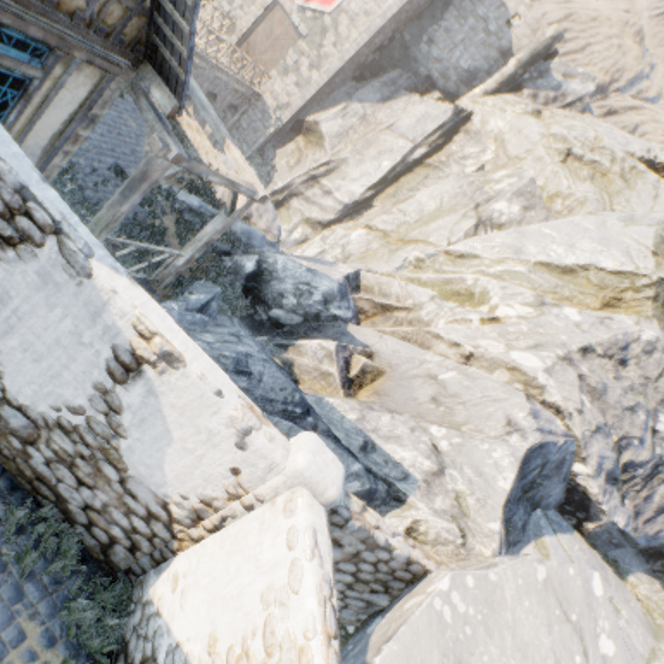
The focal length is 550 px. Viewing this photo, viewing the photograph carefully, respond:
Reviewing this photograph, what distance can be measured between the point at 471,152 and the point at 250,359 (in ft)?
94.5

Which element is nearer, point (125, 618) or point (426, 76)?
point (125, 618)

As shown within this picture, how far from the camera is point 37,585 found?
554 centimetres

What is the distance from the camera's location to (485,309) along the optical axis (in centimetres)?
1672

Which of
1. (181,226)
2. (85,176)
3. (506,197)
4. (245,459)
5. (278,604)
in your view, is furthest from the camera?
(506,197)

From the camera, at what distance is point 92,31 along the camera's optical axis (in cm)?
709

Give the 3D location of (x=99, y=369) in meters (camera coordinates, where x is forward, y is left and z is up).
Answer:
(5.53, 2.47, -0.40)

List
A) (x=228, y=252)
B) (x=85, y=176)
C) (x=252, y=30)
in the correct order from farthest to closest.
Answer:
1. (x=252, y=30)
2. (x=228, y=252)
3. (x=85, y=176)

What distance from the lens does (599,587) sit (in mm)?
8245

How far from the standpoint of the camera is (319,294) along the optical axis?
1531 cm

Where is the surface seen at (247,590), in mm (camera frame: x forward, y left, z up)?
(5175, 844, -2597)

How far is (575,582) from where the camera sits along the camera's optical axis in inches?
310

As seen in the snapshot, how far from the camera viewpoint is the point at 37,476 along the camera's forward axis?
609cm

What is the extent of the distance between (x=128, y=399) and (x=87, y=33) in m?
4.71

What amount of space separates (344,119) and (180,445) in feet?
111

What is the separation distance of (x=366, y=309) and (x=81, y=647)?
1339cm

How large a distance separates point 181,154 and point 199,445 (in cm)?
496

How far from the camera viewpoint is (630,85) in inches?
2888

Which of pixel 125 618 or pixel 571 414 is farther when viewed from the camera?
pixel 571 414

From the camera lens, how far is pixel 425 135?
1372 inches

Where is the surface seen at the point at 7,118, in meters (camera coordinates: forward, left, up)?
(6.92, 4.17, 2.72)

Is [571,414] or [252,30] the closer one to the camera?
[571,414]

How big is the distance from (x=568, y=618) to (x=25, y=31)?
957 centimetres
